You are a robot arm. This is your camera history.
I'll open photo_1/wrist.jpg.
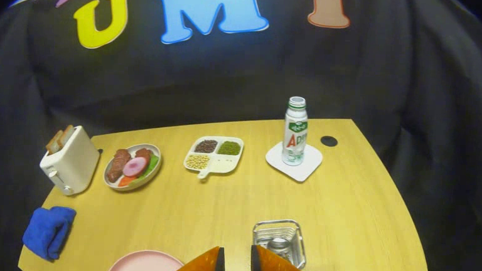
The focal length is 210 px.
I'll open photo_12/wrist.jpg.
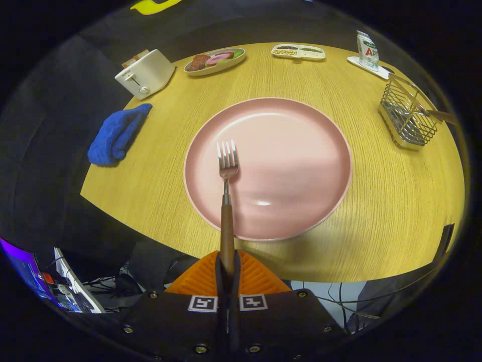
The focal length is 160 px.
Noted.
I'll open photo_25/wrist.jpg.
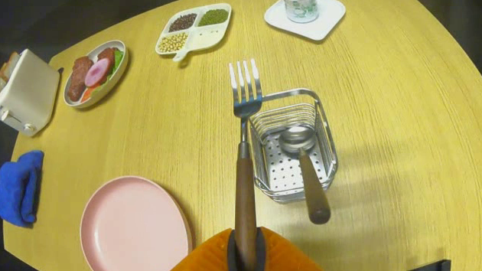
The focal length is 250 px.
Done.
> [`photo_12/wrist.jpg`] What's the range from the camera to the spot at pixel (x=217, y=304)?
6 centimeters
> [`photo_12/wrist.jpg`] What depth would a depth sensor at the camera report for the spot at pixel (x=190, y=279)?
9 centimeters
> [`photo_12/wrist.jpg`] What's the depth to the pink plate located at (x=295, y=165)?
20 centimeters
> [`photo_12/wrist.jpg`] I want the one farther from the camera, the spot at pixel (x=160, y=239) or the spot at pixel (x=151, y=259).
the spot at pixel (x=151, y=259)
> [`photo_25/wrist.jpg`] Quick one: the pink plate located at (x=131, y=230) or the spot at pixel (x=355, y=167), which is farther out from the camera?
the pink plate located at (x=131, y=230)
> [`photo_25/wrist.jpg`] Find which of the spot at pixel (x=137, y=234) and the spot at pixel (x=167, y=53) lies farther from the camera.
the spot at pixel (x=167, y=53)
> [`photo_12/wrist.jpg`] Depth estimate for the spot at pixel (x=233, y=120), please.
24 centimeters
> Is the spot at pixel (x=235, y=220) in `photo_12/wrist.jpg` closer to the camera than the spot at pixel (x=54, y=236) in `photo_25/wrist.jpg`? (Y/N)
Y
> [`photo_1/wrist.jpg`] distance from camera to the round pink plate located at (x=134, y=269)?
28 centimeters
